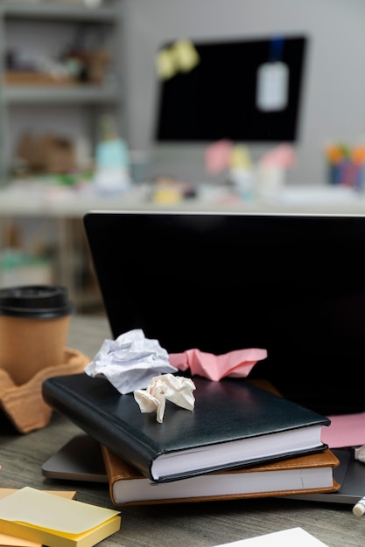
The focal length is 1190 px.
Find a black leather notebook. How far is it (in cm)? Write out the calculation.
Pixel: (184, 431)
Edge pixels: (45, 399), (320, 436)
Apparent size = √((320 - 45)² + (436 - 399)²) = 277 px
Actual size ≈ 20.6 cm
Distance = focal length · actual size / apparent size = 1190 · 20.6 / 277 = 88.5 cm
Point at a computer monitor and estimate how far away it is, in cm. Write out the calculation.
Pixel: (228, 101)
Edge pixels: (150, 155), (306, 47)
Apparent size = √((306 - 150)² + (155 - 47)²) = 190 px
Actual size ≈ 55.3 cm
Distance = focal length · actual size / apparent size = 1190 · 55.3 / 190 = 346.4 cm
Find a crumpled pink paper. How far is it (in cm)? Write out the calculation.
Pixel: (218, 363)
Edge pixels: (170, 363), (266, 356)
Apparent size = √((266 - 170)² + (363 - 356)²) = 96 px
Actual size ≈ 8.0 cm
Distance = focal length · actual size / apparent size = 1190 · 8.0 / 96 = 99.2 cm
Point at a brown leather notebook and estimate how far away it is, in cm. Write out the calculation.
Pixel: (222, 481)
Edge pixels: (110, 487), (333, 474)
Apparent size = √((333 - 110)² + (487 - 474)²) = 223 px
Actual size ≈ 16.3 cm
Distance = focal length · actual size / apparent size = 1190 · 16.3 / 223 = 87.0 cm
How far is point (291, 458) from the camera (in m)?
0.88
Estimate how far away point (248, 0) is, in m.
3.94
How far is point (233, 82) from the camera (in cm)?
345.1
